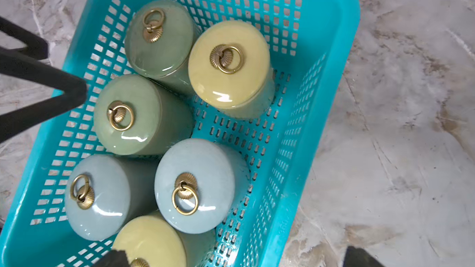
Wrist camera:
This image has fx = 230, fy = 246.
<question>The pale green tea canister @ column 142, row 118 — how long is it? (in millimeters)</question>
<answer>106 millimeters</answer>
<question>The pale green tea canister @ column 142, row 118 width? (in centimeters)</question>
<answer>7.4 centimeters</answer>
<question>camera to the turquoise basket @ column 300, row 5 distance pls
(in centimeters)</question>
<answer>20.9 centimeters</answer>
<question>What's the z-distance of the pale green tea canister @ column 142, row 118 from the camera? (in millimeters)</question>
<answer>226 millimeters</answer>
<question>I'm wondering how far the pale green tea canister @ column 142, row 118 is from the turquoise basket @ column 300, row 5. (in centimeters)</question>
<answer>17.8 centimeters</answer>
